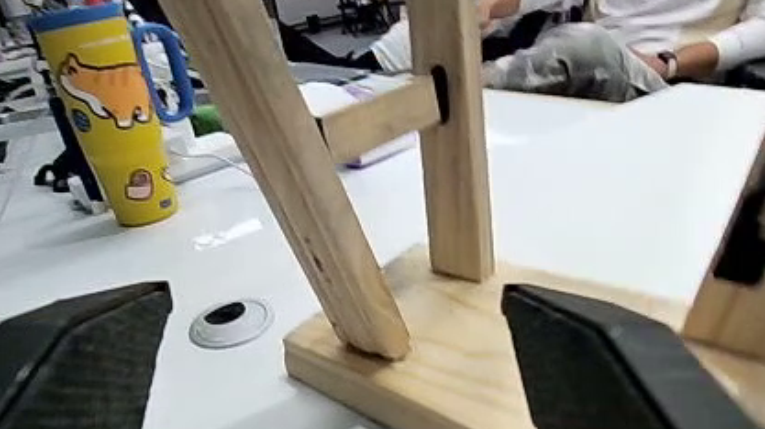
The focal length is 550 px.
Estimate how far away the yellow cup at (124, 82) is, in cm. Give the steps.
Physical size ≈ 20.7 cm
Endpoints: (93, 6), (176, 210)
Size in the image = √((176 - 93)² + (210 - 6)²) = 220 px
Depth = focal length × physical size / size in the image = 550 × 20.7 / 220 = 51.8 cm
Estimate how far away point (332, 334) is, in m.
0.30
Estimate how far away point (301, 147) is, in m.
0.22
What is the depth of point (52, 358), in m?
0.07
